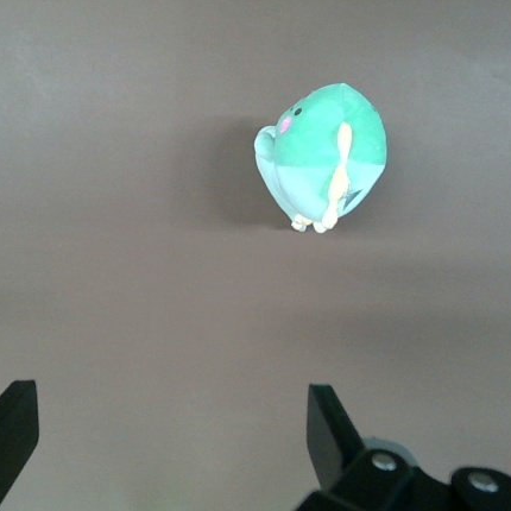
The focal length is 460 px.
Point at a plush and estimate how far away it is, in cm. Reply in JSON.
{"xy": [321, 159], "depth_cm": 40.0}
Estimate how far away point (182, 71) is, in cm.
56.3
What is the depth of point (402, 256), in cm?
58.9
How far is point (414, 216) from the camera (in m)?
0.58
